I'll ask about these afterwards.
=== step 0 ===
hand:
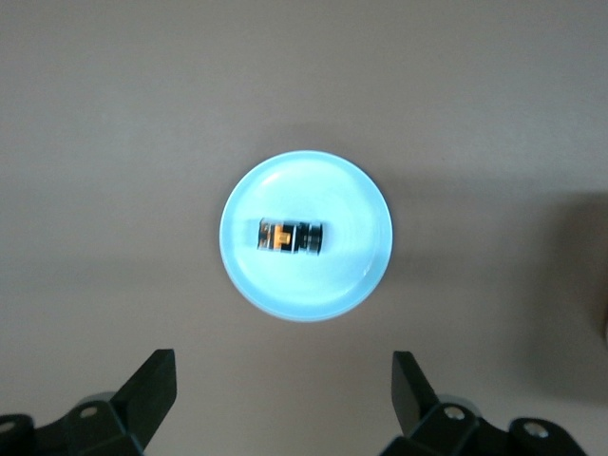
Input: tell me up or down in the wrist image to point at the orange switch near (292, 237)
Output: Up.
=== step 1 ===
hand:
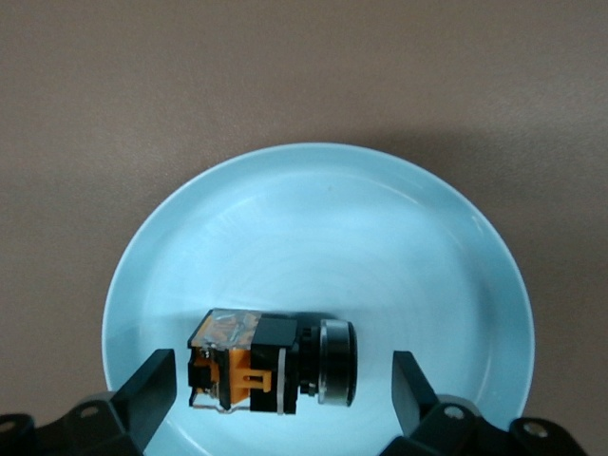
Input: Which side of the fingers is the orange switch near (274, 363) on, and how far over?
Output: 0.2 centimetres left.
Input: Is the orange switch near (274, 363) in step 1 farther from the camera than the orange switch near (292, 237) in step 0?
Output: No.
